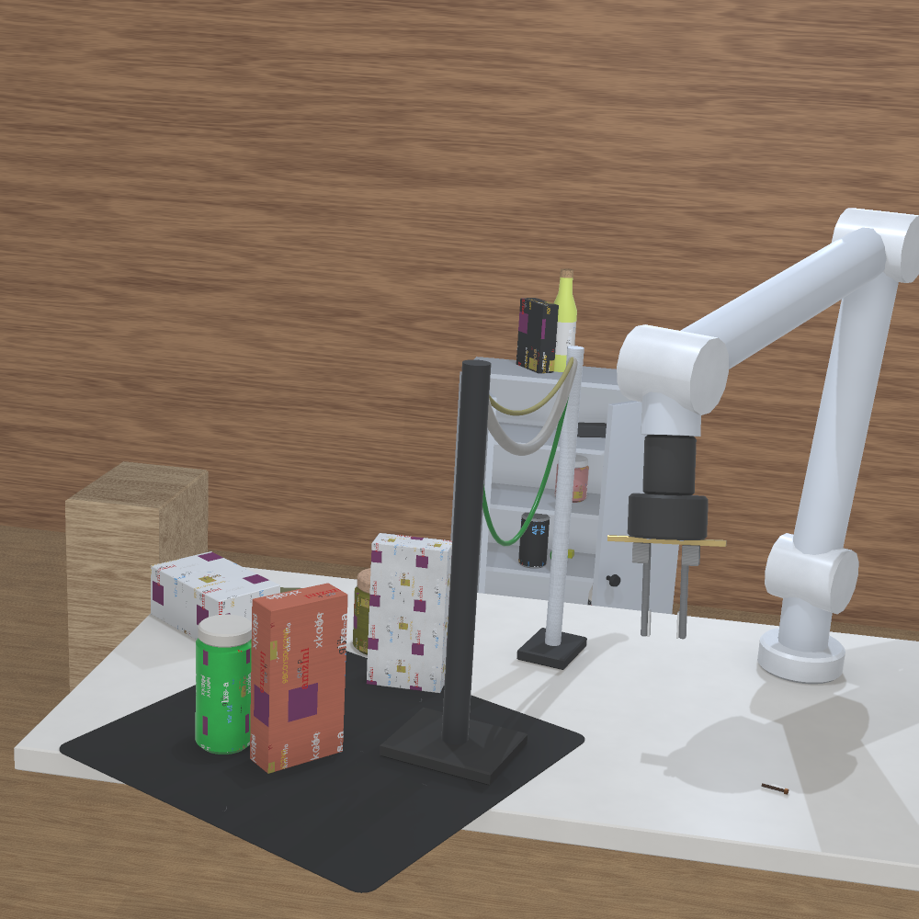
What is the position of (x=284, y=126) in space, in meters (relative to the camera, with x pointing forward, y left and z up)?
(3.817, 0.478, 0.910)

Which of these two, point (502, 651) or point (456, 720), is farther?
point (502, 651)

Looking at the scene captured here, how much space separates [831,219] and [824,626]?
211.0 centimetres

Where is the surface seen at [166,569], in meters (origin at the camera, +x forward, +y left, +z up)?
(1.817, 0.381, -0.143)

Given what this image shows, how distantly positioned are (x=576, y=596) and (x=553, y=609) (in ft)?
5.499

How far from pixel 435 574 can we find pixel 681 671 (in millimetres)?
364

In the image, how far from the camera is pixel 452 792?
143.6cm

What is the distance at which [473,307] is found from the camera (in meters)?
3.853

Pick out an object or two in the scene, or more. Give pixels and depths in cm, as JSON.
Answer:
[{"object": "box", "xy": [408, 612], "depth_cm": 163.8}]

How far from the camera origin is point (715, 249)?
3695 mm

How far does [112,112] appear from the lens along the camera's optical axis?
3.895 meters

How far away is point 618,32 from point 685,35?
16.9 centimetres

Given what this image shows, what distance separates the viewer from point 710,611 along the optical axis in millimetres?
3925

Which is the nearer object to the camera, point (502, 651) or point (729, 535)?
point (502, 651)

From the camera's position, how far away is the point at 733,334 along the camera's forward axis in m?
1.491

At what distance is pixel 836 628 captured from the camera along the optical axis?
3856 millimetres

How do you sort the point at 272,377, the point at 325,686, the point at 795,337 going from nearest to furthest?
the point at 325,686
the point at 795,337
the point at 272,377

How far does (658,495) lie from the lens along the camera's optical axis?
1.439m
